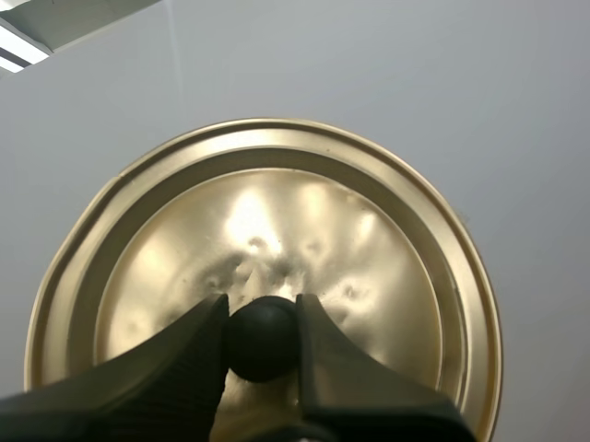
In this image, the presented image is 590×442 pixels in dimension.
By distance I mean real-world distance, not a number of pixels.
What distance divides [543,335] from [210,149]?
21.0 centimetres

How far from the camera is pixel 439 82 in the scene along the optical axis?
0.25m

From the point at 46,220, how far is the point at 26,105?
0.09m

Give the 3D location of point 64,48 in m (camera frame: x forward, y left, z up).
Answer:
(0.273, 0.182, 0.133)

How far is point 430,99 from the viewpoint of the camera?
24.4 cm

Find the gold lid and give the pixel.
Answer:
(277, 203)

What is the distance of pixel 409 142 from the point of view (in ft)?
0.78

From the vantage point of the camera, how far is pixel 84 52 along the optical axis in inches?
10.64

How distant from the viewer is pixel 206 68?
0.854 ft

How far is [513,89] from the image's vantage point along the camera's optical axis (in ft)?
0.79

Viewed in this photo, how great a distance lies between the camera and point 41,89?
0.26 metres

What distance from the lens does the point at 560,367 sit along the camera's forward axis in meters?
0.20

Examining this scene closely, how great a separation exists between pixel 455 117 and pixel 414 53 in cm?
5.6

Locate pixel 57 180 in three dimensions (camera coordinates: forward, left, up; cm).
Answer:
(24.6, 16.9, 2.8)

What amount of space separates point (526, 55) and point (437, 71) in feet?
0.21
